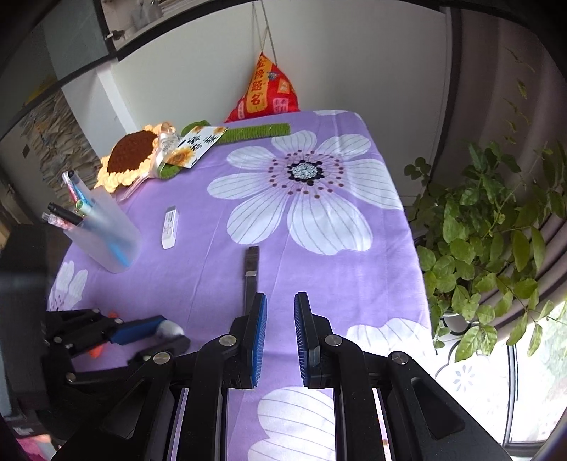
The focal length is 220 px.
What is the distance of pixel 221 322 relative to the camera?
175mm

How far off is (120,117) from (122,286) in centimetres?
67.4

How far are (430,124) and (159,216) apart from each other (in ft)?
2.661

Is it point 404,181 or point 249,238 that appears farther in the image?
point 404,181

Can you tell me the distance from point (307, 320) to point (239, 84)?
2.171 feet

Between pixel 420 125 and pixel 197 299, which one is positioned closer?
pixel 197 299

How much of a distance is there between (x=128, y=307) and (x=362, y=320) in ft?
0.795

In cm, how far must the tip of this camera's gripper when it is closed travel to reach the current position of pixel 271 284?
6.1

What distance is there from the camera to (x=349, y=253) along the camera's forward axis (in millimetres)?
195

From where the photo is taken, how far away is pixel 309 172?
0.273 m

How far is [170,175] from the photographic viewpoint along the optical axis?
1.033ft

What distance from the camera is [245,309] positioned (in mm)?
176

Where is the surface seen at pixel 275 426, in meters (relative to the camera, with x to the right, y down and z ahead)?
(-0.005, 0.135, 0.118)

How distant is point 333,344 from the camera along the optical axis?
0.250 ft

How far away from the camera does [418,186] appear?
2.498 ft

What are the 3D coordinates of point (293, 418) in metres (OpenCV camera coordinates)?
(0.009, 0.128, 0.120)

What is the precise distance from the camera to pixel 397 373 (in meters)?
0.057

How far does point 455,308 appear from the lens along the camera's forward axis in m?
0.337

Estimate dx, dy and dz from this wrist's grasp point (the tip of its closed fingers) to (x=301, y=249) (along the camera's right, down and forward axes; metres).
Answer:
(0.017, -0.029, 0.076)

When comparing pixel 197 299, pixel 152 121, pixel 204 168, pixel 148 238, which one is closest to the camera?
pixel 197 299

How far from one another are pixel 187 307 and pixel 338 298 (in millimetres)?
138

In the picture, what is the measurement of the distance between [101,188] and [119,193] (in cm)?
21.6

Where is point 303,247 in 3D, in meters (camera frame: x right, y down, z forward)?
(0.021, 0.005, 0.207)

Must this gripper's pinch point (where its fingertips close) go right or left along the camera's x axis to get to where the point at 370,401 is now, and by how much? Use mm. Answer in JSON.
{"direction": "right", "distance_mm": 25}

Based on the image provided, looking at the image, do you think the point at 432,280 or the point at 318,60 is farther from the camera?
the point at 318,60

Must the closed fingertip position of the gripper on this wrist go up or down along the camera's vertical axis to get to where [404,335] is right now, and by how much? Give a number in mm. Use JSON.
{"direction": "down", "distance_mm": 36}

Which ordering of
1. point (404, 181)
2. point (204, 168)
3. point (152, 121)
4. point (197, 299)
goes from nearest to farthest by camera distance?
1. point (197, 299)
2. point (204, 168)
3. point (152, 121)
4. point (404, 181)
